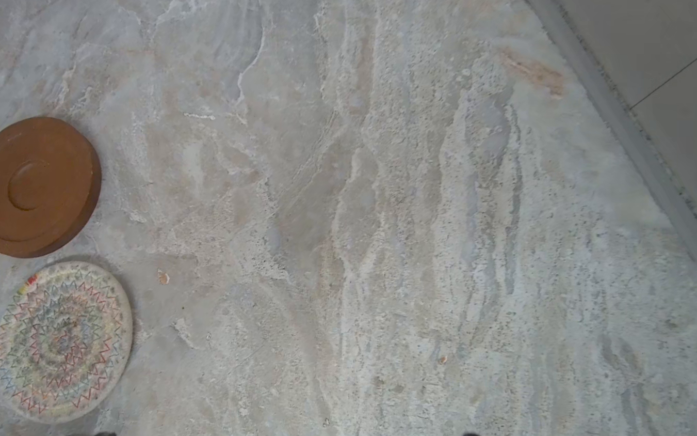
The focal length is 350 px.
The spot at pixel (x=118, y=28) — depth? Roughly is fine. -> About 298 millimetres from the camera.
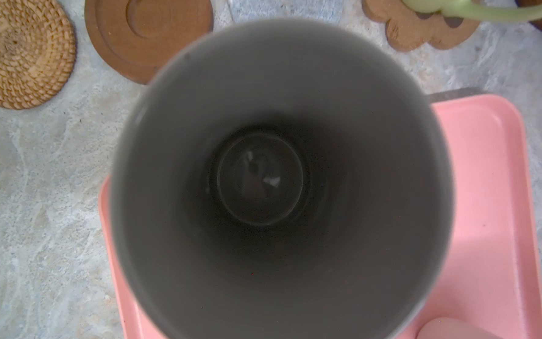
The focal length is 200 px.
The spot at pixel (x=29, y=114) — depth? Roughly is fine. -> About 175 millimetres from the camera.
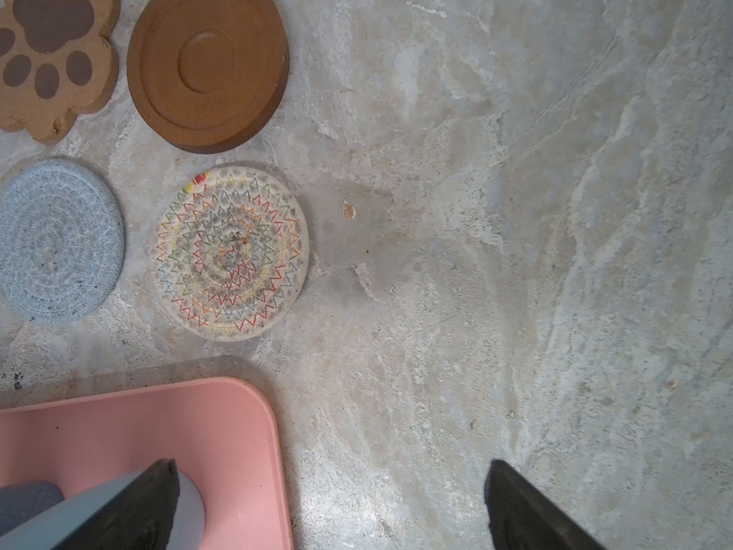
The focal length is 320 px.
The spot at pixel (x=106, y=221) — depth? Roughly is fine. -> About 198 millimetres from the camera.
